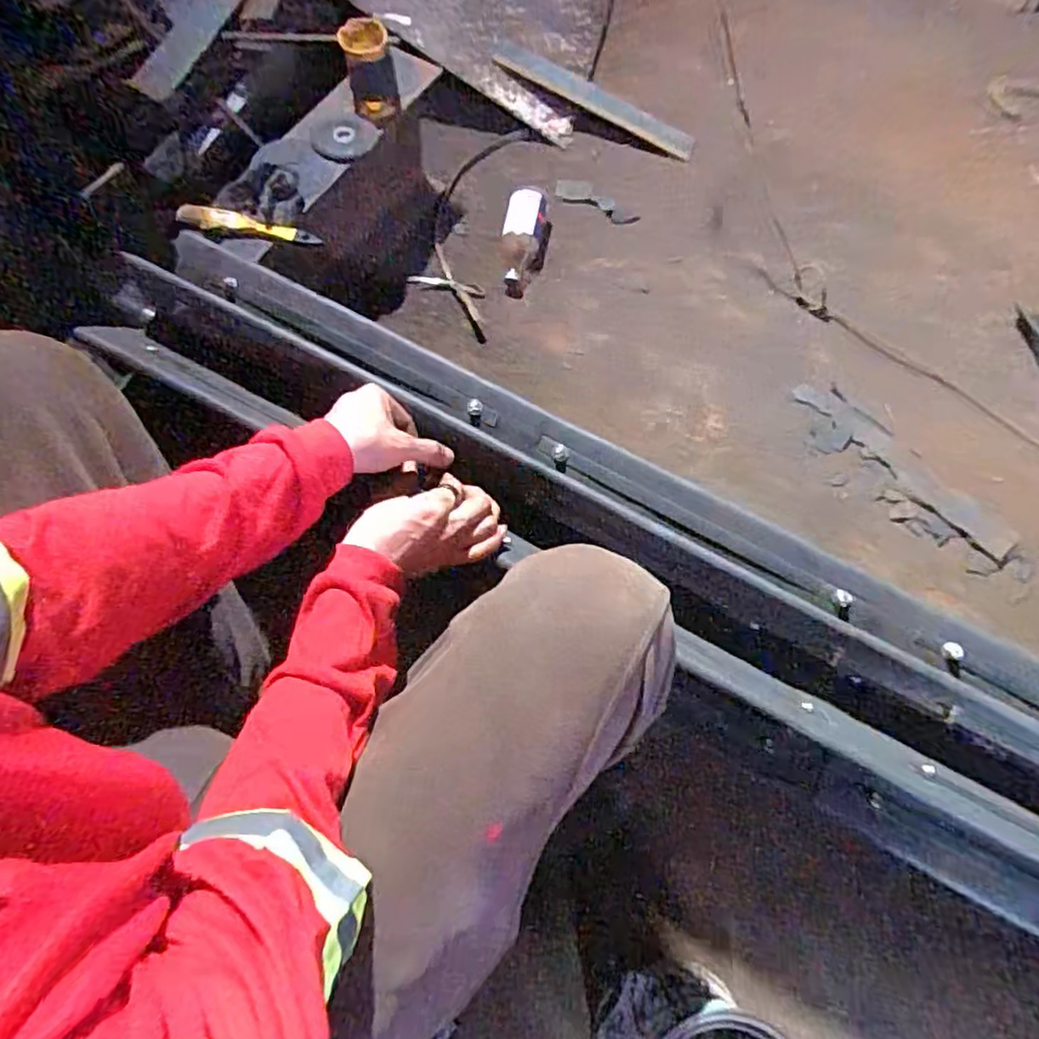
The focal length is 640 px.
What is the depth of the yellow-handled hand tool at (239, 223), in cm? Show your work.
Edges: (176, 212), (322, 242)
Actual size across the view ≈ 18.4 cm
Size in the image = √((322 − 176)² + (242 − 212)²) = 149 px
Depth = focal length × actual size / size in the image = 640 × 18.4 / 149 = 79.0 cm
